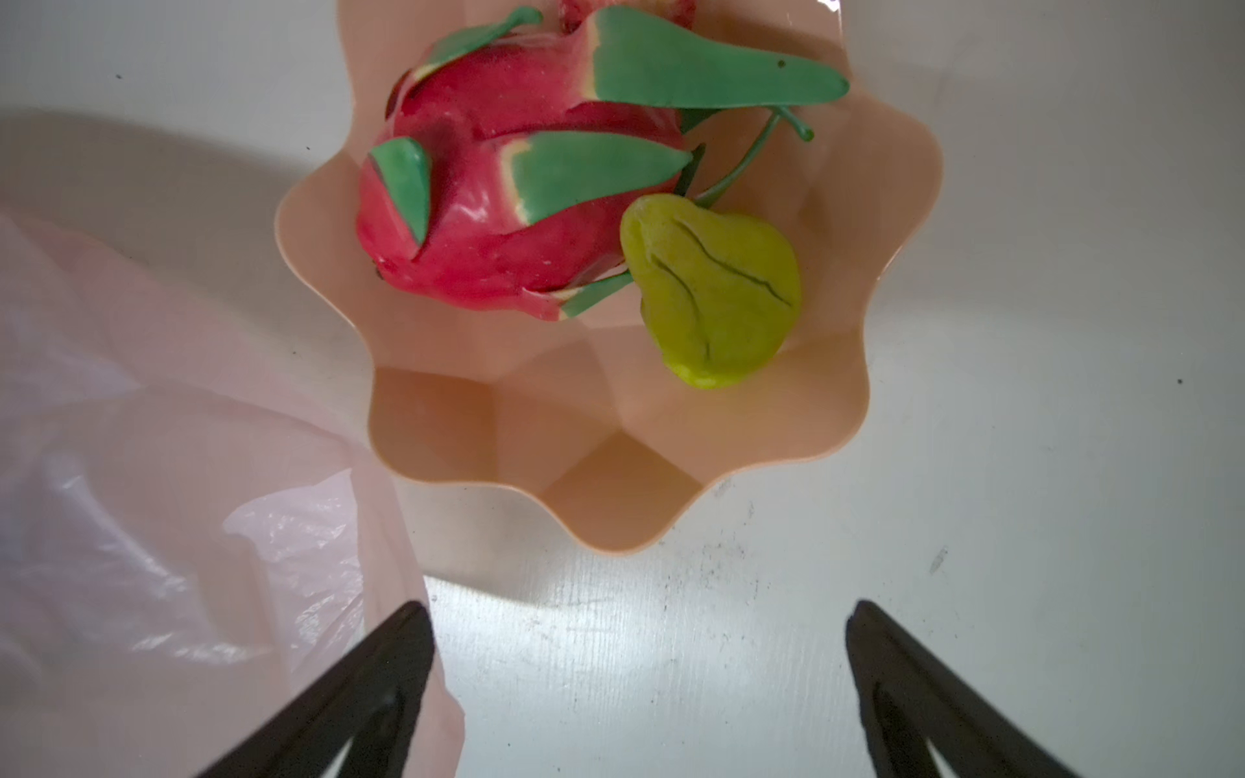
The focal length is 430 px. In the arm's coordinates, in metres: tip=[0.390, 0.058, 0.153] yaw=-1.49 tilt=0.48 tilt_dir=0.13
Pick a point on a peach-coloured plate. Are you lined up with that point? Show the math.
Peach-coloured plate: at (607, 472)
Spot straight below the gripper: (637, 516)
Error right in the picture ≈ -0.013 m
Error up in the picture ≈ 0.013 m
Picture right, in the arm's axes = (cos(yaw), sin(yaw)) = (cos(-1.49), sin(-1.49)) = (0.081, -0.997)
Picture up, in the arm's axes = (-sin(yaw), cos(yaw)) = (0.997, 0.081)
Move = error right × picture right + error up × picture up = -0.013 × (0.081, -0.997) + 0.013 × (0.997, 0.081) = (0.012, 0.014) m
Target = tip + move = (0.390, 0.058) + (0.012, 0.014) = (0.402, 0.072) m
Length of the move = √(0.012² + 0.014²) = 0.018 m
Lined up (within 0.02 m)? 0.018 < 0.02, so yes
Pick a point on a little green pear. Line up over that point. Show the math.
Little green pear: at (713, 290)
Spot straight below the gripper: (637, 516)
Error right in the picture ≈ 0.028 m
Error up in the picture ≈ 0.081 m
Picture right, in the arm's axes = (cos(yaw), sin(yaw)) = (cos(-1.49), sin(-1.49)) = (0.081, -0.997)
Picture up, in the arm's axes = (-sin(yaw), cos(yaw)) = (0.997, 0.081)
Move = error right × picture right + error up × picture up = 0.028 × (0.081, -0.997) + 0.081 × (0.997, 0.081) = (0.083, -0.021) m
Target = tip + move = (0.390, 0.058) + (0.083, -0.021) = (0.473, 0.037) m
Length of the move = √(0.083² + (-0.021)²) = 0.086 m
Lined up already (within 0.02 m)? 0.086 ≥ 0.02, so no
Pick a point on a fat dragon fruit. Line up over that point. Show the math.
Fat dragon fruit: at (498, 222)
Spot straight below the gripper: (637, 516)
Error right in the picture ≈ -0.043 m
Error up in the picture ≈ 0.098 m
Picture right, in the arm's axes = (cos(yaw), sin(yaw)) = (cos(-1.49), sin(-1.49)) = (0.081, -0.997)
Picture up, in the arm's axes = (-sin(yaw), cos(yaw)) = (0.997, 0.081)
Move = error right × picture right + error up × picture up = -0.043 × (0.081, -0.997) + 0.098 × (0.997, 0.081) = (0.094, 0.051) m
Target = tip + move = (0.390, 0.058) + (0.094, 0.051) = (0.484, 0.109) m
Length of the move = √(0.094² + 0.051²) = 0.107 m
Lined up already (within 0.02 m)? 0.107 ≥ 0.02, so no
